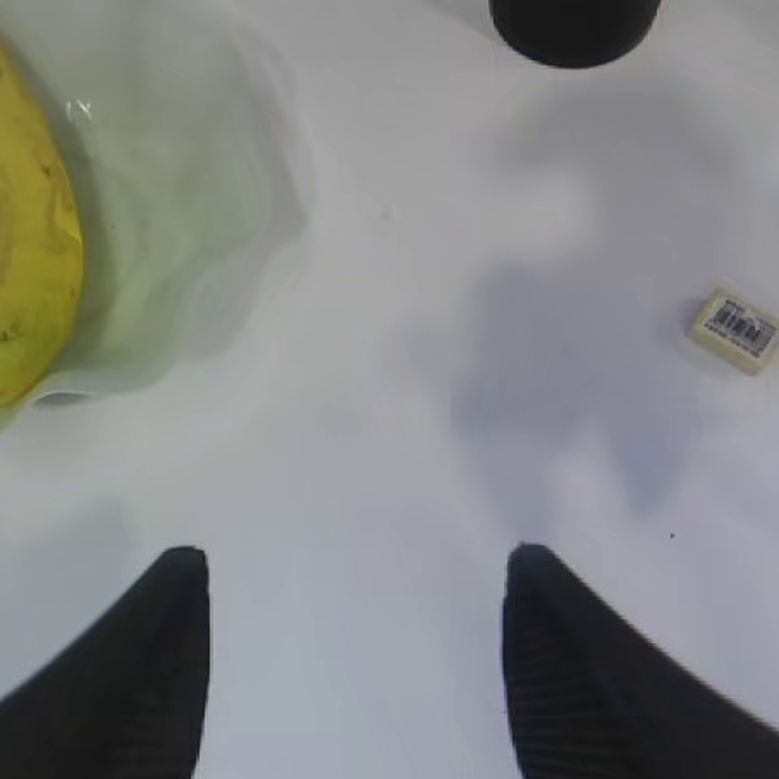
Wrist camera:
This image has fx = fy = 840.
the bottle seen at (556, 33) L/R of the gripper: right
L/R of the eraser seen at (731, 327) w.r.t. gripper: right
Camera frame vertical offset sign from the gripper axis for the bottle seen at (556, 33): up
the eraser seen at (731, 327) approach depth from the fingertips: 22.7 cm
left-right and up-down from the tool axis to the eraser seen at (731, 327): 15.3 cm to the right, then 2.8 cm down
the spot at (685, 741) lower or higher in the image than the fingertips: lower
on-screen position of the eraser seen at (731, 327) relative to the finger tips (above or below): above
